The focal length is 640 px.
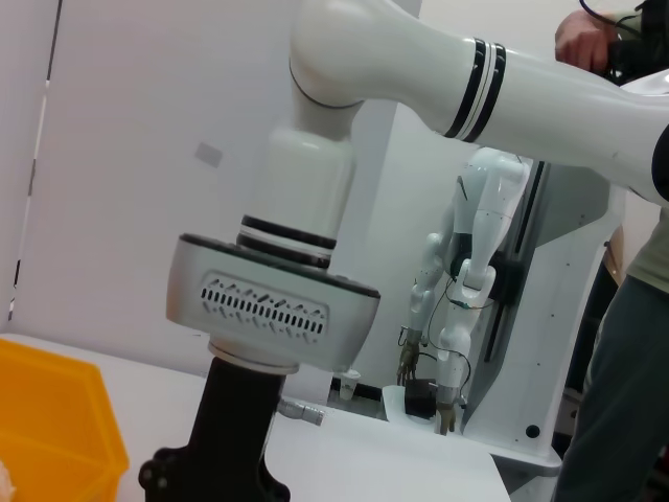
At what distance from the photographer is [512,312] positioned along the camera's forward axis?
76.91 inches

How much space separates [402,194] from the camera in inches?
102.04

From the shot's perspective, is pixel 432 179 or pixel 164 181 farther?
pixel 432 179

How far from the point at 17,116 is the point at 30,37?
0.281 feet

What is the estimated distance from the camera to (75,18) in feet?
2.402

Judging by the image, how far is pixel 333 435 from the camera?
2.251 ft

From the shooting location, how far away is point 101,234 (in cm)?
76.6

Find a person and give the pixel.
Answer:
(627,346)

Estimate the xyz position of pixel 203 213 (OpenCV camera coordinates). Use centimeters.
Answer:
(-14.8, -4.8, 76.0)

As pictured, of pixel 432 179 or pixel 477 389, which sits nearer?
pixel 477 389

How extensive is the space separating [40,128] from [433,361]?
6.349 ft

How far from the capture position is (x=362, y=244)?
2.487ft

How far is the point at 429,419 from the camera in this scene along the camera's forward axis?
208.7 cm

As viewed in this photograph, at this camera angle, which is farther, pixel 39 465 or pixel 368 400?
pixel 368 400

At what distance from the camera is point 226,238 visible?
764 mm

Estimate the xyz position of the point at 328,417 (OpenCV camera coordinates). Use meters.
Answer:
(0.002, 0.188, 0.730)

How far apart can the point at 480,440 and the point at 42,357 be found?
1.773 meters

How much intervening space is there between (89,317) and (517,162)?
56.82 inches
